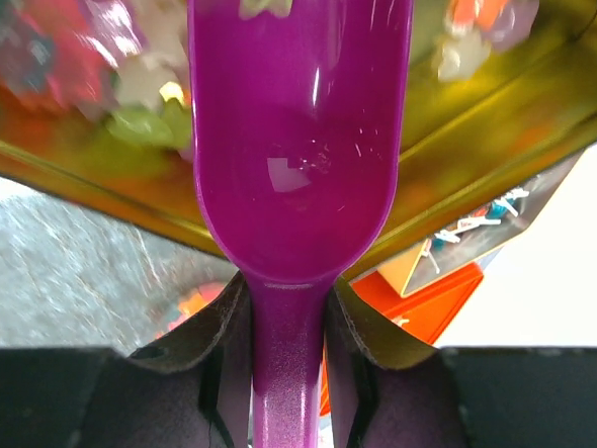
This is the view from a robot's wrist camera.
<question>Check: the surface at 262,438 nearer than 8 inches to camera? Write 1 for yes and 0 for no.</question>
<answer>1</answer>
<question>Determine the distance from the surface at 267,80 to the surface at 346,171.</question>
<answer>1.3 inches.</answer>
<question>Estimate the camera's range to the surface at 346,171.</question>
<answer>4.4 inches.</answer>
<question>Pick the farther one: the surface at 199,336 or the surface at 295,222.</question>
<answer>The surface at 295,222.</answer>
